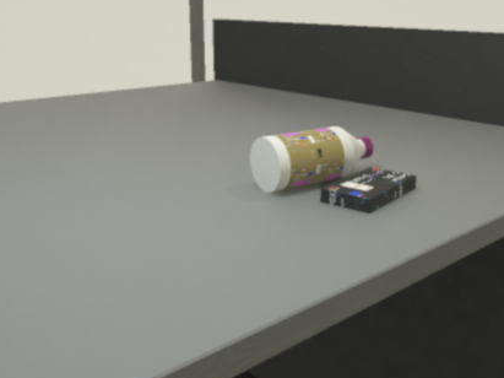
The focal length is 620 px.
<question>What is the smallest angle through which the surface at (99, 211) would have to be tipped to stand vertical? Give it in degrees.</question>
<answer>90</answer>
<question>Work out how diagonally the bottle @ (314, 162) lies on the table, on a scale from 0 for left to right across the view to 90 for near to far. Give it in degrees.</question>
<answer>32</answer>
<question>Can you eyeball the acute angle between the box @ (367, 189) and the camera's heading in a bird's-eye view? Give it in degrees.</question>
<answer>40</answer>
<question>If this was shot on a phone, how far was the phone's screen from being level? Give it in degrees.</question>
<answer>73</answer>
